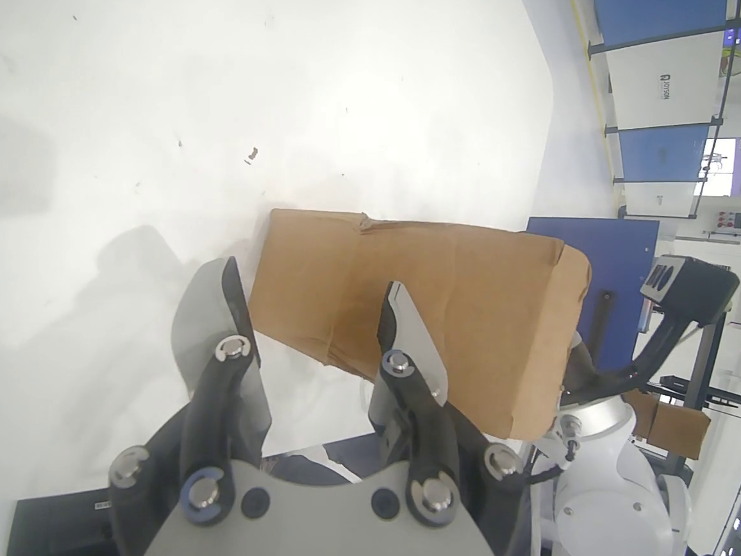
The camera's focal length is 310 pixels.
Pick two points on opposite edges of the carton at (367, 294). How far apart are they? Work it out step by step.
Physical size ≈ 16.7 cm
Endpoints: (257, 265), (568, 349)
Size in the image = √((568 - 257)² + (349 - 265)²) = 322 px
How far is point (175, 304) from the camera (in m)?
0.175
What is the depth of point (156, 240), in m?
0.163
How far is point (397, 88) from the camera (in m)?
0.266
